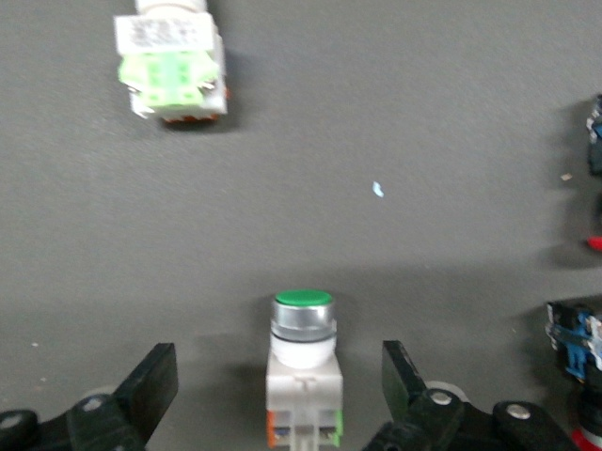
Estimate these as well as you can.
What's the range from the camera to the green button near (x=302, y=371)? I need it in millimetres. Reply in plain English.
Measured from the camera, the green button near (x=302, y=371) is 150 millimetres away.

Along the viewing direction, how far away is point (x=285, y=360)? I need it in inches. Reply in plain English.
From the viewpoint of this photo, point (x=285, y=360) is 6.0 inches away.

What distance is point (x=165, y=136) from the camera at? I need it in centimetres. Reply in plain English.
Measured from the camera, point (x=165, y=136) is 17.1 centimetres away.

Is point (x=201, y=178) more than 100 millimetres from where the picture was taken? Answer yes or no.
Yes

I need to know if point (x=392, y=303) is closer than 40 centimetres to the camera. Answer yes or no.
Yes

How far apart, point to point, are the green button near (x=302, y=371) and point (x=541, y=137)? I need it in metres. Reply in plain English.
The Euclidean distance from the green button near (x=302, y=371) to point (x=541, y=137) measures 0.163 metres.

